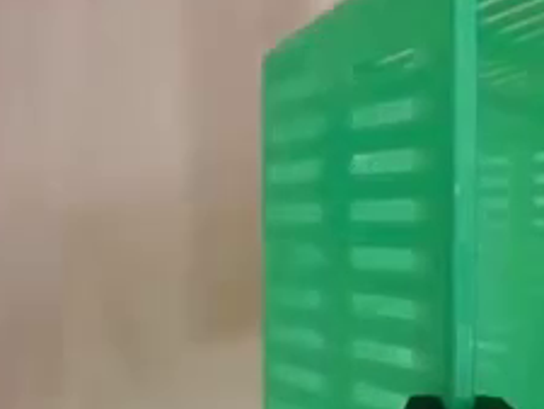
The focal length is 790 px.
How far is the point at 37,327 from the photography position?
0.248m

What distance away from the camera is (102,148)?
26.0cm

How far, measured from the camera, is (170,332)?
0.262 meters

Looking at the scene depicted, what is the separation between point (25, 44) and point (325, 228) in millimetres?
151

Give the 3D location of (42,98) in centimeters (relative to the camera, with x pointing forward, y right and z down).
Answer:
(25.4, -6.8, -3.1)

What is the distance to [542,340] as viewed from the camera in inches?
8.25

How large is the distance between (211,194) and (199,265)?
24 millimetres

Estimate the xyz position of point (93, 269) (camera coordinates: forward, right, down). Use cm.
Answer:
(25.5, -5.5, 2.1)

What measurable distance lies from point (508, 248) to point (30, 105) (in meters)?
0.149

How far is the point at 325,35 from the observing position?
0.466 feet

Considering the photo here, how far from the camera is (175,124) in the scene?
26.9 centimetres

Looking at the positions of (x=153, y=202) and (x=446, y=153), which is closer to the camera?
(x=446, y=153)

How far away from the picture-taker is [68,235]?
25.3 cm

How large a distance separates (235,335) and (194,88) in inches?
3.28

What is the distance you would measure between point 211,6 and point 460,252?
0.193 metres

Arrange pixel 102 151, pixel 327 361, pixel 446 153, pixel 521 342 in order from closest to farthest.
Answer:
1. pixel 446 153
2. pixel 327 361
3. pixel 521 342
4. pixel 102 151

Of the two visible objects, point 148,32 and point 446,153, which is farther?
point 148,32

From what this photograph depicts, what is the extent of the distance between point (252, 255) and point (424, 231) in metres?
0.168

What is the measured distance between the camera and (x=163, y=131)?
267 mm

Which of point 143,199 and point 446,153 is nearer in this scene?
point 446,153

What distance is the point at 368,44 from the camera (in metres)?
0.127

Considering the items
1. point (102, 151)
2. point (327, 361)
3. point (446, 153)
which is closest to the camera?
point (446, 153)

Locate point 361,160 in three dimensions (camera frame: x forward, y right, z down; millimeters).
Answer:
(127, 15, -7)
